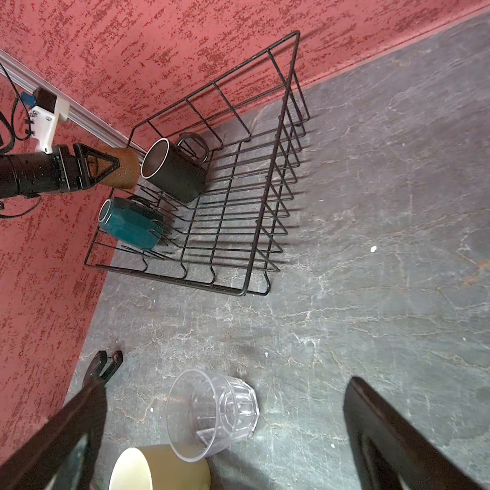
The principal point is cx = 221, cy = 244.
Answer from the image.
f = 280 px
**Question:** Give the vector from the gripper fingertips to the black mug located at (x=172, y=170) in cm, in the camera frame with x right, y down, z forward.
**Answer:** (-8.7, -16.7, 40.2)

